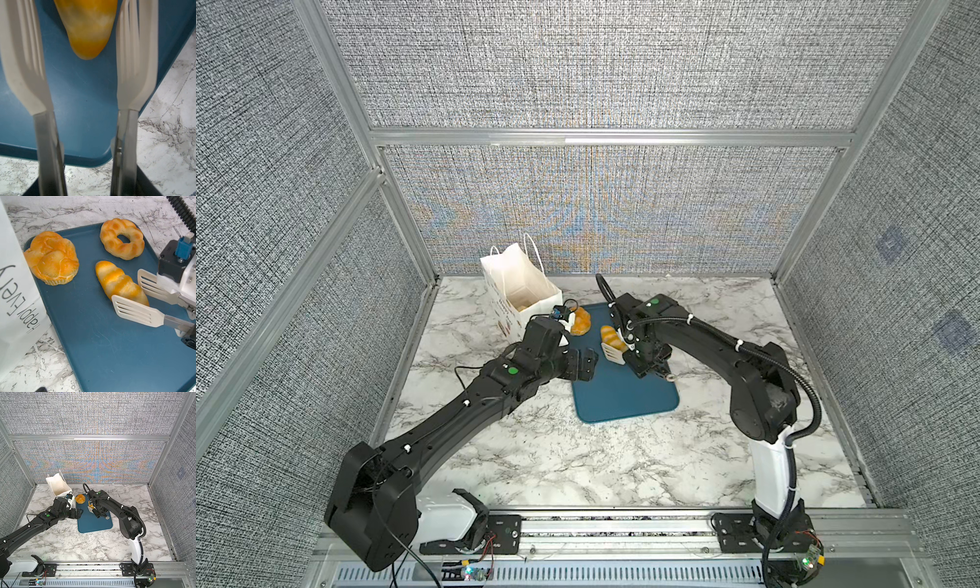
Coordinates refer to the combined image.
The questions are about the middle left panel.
Operator: I'm checking: the spot at [7, 344] further than 7 cm from the camera? Answer in JSON.
Robot: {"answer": true}
Operator: What's the as-the-crow-flies distance from the spot at [30, 315] to the dark-teal tray seen at [108, 358]? (Unit: centimeters) Answer in JSON.
Robot: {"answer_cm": 14.3}
Operator: Depth estimate for the dark-teal tray seen at [108, 358], please. (Unit: centimeters) Answer in JSON.
Robot: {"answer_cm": 25.6}
